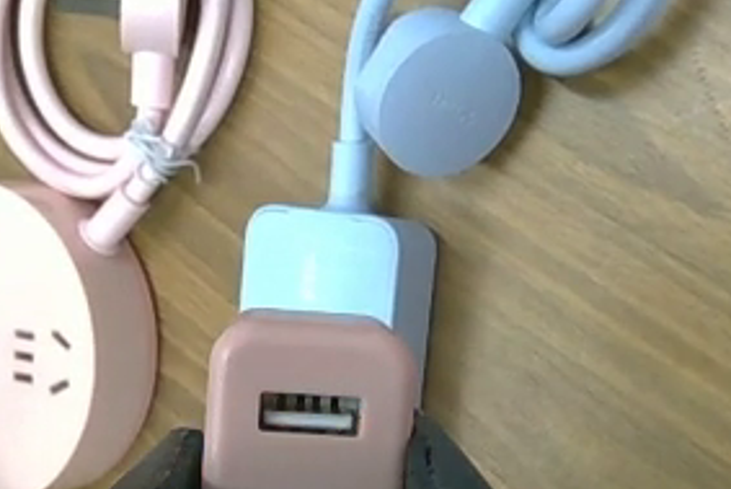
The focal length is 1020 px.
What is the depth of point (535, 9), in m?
0.23
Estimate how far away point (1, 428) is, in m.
0.30
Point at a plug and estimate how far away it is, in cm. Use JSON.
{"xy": [311, 410], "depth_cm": 12.9}
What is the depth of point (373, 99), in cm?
23.1
